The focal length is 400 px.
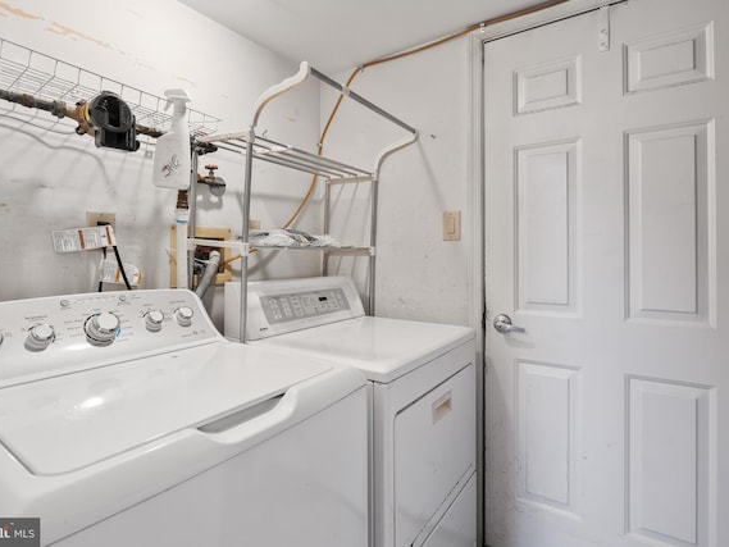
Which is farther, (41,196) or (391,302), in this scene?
(391,302)

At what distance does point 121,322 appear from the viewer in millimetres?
1096

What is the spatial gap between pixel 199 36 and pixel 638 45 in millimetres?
1625

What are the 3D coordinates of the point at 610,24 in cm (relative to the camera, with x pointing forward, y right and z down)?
(147, 89, -90)

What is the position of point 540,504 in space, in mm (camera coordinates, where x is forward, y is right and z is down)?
(1610, 699, 919)

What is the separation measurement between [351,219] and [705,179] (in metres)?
1.42

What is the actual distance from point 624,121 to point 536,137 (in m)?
0.29

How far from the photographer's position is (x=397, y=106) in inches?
77.1

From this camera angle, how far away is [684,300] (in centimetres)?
136

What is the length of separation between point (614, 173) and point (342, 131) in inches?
50.4

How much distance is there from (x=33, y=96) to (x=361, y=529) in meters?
1.44

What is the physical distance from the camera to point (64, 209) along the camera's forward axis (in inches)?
47.2

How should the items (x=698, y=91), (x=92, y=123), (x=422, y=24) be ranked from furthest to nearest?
(x=422, y=24), (x=698, y=91), (x=92, y=123)

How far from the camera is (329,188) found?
2.20 metres

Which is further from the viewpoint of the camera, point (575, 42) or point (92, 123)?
point (575, 42)

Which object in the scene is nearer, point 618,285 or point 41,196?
point 41,196

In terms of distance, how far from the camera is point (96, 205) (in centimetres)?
127

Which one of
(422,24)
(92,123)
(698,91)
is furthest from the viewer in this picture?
(422,24)

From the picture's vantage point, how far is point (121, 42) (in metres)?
1.32

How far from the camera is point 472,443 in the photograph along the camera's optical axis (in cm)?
161

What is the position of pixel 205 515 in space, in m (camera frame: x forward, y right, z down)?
(0.63, -0.25, 0.38)

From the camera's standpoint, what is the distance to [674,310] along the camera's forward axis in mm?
1380

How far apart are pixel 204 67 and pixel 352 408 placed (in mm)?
1440
